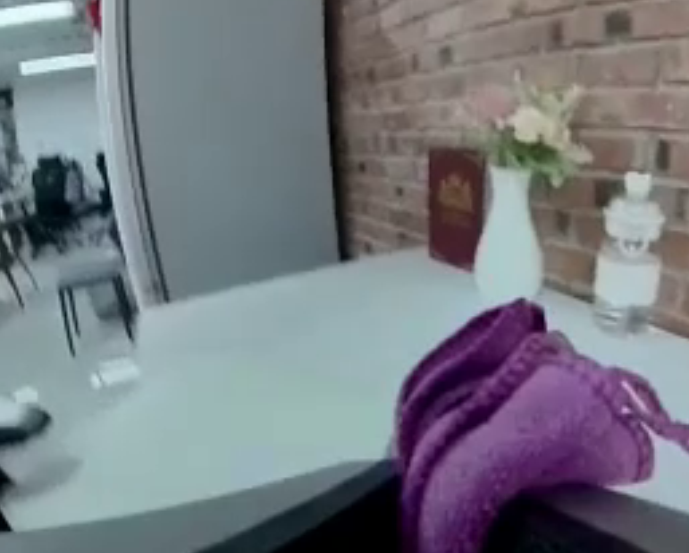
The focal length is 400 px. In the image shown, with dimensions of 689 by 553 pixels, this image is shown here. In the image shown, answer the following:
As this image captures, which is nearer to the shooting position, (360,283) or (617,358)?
(617,358)

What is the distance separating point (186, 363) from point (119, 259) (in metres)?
2.179

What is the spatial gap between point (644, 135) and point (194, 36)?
0.977 m

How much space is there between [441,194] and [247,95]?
1.905 feet

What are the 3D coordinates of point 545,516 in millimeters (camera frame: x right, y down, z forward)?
(39, 50, 69)

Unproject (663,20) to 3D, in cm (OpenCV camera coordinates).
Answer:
(38.0, -32.1, 34.7)

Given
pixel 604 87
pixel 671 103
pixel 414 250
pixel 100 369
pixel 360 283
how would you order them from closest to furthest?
pixel 671 103 < pixel 604 87 < pixel 360 283 < pixel 414 250 < pixel 100 369

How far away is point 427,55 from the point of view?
0.770 meters

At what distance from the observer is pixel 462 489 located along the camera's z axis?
0.082m

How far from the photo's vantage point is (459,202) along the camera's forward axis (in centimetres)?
71.6

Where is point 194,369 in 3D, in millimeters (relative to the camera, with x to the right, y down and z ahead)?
(-192, 117, 512)

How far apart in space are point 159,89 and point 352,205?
2.026 feet

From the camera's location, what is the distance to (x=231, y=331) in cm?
60.7

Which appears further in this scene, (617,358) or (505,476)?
(617,358)

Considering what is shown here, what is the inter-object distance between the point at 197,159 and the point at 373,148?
449mm

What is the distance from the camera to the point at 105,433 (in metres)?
0.400

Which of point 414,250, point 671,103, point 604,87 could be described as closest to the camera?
point 671,103

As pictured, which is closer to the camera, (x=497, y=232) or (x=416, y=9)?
(x=497, y=232)

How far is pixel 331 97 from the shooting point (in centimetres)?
121.4

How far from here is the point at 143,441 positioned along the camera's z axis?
386mm

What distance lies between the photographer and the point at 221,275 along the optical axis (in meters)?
1.094

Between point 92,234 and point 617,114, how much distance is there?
4751 millimetres

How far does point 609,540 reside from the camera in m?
0.056
